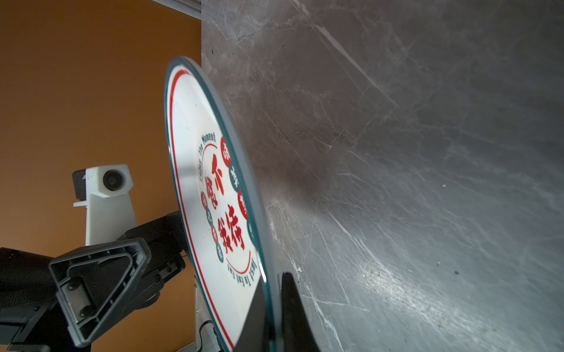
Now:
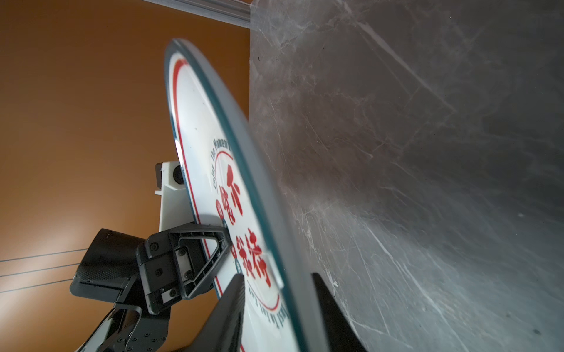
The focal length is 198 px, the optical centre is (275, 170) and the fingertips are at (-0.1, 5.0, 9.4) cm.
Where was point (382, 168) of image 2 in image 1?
[339, 157]
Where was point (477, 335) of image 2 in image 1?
[417, 285]
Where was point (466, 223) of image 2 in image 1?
[407, 197]
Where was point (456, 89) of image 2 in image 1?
[398, 88]
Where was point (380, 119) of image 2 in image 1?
[337, 113]
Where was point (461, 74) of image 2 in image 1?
[401, 76]
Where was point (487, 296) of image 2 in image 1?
[423, 253]
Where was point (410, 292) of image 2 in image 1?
[366, 263]
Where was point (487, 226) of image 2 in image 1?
[422, 197]
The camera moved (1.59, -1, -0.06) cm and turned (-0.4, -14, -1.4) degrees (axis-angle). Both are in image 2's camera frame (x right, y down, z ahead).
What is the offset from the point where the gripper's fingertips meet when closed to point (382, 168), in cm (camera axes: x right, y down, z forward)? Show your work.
Match in image 1: (339, 157)
Lens distortion: small
Corrected for the turn = (339, 157) rotated by (0.4, 14, 1.4) degrees = (399, 156)
Parallax in x = 399 − 382 = 17 px
Pixels from centre = 399 − 275 = 124 px
Depth = (focal length × move right − pixels from centre × move ahead) / parallax = (198 × 1.59 − 124 × (-0.06)) / 17 = (314.82 − (-7.44)) / 17 = 322.26 / 17 = 19.0 cm
Right of the camera = (x − centre x) × depth / focal length = (382 − 275) × 19.0 / 198 = 10.3 cm
Down from the camera = (y − centre y) × depth / focal length = (168 − 170) × 19.0 / 198 = -0.2 cm
Offset = (right, down, depth) − fingertips = (10.3, -0.2, 19.0) − (-0.1, 5.0, 9.4) = (10.4, -5.2, 9.6) cm
If I closed now, would that point be between the fingertips? no
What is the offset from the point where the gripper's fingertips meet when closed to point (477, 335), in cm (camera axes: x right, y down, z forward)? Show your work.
Match in image 1: (417, 285)
Lens distortion: small
Corrected for the turn = (417, 285) rotated by (0.4, 14, 1.4) degrees = (503, 317)
Parallax in x = 503 − 477 = 26 px
Pixels from centre = 503 − 275 = 228 px
Depth = (focal length × move right − pixels from centre × move ahead) / parallax = (198 × 1.59 − 228 × (-0.06)) / 26 = (314.82 − (-13.68)) / 26 = 328.5 / 26 = 12.6 cm
Right of the camera ≈ 12.9 cm
Down from the camera ≈ 9.8 cm
Offset = (right, down, depth) − fingertips = (12.9, 9.8, 12.6) − (-0.1, 5.0, 9.4) = (13.0, 4.8, 3.2) cm
If I closed now, would that point be between the fingertips? no
